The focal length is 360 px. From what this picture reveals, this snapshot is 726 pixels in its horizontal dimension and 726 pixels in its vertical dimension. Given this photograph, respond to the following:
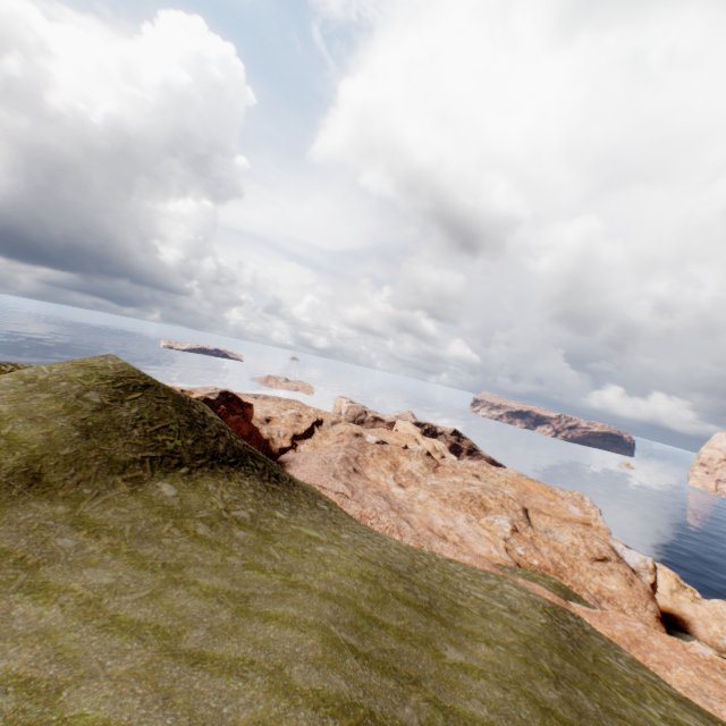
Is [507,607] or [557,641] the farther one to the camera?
[507,607]

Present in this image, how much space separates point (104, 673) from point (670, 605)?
2222 inches

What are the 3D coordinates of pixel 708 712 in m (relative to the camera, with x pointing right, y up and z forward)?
(16.50, -16.72, 17.34)

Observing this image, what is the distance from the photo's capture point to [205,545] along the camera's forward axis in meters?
15.8

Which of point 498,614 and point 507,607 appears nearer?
point 498,614

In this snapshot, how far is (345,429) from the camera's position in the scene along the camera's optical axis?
66688mm

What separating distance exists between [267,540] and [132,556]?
6.26 meters

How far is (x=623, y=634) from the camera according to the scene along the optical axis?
23.0 meters

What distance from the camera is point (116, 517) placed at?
50.6 ft

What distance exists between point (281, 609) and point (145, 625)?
4012mm

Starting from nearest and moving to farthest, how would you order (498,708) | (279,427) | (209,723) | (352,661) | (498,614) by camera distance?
1. (209,723)
2. (352,661)
3. (498,708)
4. (498,614)
5. (279,427)

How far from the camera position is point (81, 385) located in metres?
21.6

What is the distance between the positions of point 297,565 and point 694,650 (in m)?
25.1

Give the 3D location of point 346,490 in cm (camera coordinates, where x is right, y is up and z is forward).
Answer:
(-171, -1327, 3775)

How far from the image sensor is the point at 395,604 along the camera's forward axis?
15141mm

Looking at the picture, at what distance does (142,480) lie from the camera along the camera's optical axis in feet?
60.6

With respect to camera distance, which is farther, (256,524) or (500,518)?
(500,518)

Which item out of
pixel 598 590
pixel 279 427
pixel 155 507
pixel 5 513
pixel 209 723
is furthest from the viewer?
pixel 279 427

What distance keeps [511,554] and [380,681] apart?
1219 inches

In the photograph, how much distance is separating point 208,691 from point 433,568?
19.9m

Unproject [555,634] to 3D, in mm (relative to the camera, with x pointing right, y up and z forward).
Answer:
(9940, -14045, 18766)

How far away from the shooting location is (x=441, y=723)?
8.57 metres

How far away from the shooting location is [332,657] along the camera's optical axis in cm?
966
